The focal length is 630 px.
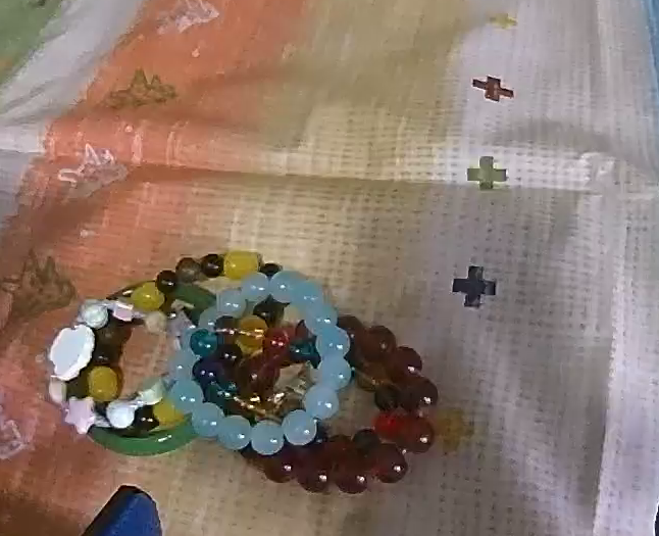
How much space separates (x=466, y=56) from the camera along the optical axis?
303 millimetres

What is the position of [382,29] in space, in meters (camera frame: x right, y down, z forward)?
(0.026, -0.131, 0.326)

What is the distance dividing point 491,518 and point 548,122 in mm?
178

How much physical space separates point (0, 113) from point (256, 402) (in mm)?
262

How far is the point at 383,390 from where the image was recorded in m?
0.216

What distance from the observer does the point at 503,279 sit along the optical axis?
23.1 centimetres

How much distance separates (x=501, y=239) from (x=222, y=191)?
12.3 cm

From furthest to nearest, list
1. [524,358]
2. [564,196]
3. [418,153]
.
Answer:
1. [418,153]
2. [564,196]
3. [524,358]

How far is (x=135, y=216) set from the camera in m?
0.279

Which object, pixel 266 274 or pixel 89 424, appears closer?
pixel 89 424

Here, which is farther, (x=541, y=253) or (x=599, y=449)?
(x=541, y=253)

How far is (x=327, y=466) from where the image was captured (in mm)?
205

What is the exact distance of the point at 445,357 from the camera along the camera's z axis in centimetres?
22.0

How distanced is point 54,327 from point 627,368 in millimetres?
232

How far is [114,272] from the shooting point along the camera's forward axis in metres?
0.265

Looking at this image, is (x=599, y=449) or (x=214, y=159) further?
(x=214, y=159)

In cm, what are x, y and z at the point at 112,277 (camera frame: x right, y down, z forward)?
(-9.5, 0.3, 26.3)

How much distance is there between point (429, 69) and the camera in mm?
301

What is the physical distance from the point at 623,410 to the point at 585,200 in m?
0.090

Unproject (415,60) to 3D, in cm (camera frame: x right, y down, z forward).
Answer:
(4.1, -10.6, 30.7)

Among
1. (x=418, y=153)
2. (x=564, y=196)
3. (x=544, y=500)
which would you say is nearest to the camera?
(x=544, y=500)

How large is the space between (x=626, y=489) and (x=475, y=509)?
0.052 metres

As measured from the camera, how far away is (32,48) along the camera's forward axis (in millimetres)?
376
